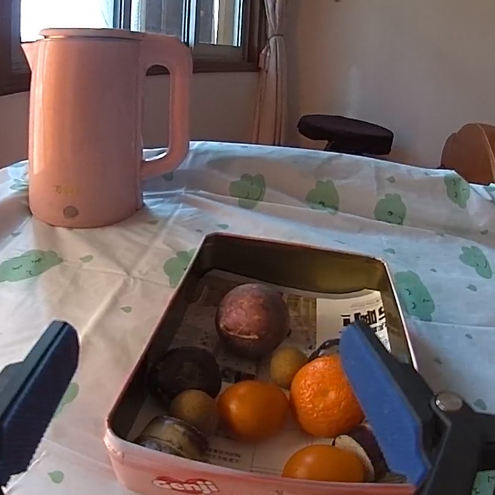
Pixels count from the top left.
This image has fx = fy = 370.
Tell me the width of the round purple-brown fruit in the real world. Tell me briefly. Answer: Best guess: 4.7 centimeters.
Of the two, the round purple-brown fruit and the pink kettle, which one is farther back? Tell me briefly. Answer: I think the pink kettle.
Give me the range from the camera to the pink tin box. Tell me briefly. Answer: It's 12.2 centimeters away.
